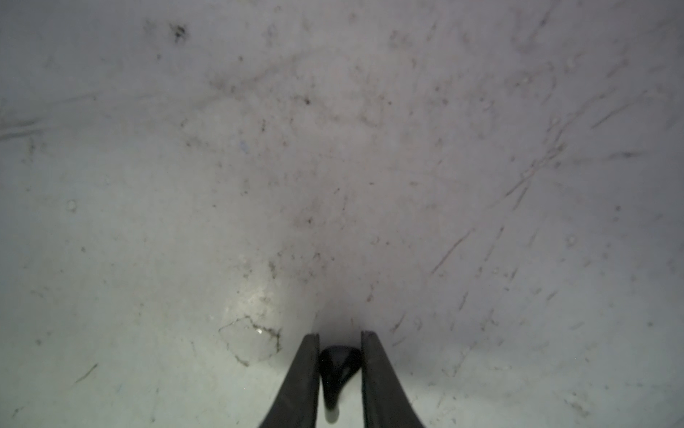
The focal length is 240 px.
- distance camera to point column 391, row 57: 3.2 inches
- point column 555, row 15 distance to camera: 3.1 inches
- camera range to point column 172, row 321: 3.8 inches
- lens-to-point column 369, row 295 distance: 3.8 inches
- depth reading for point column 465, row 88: 3.3 inches
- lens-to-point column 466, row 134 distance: 3.4 inches
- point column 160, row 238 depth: 3.6 inches
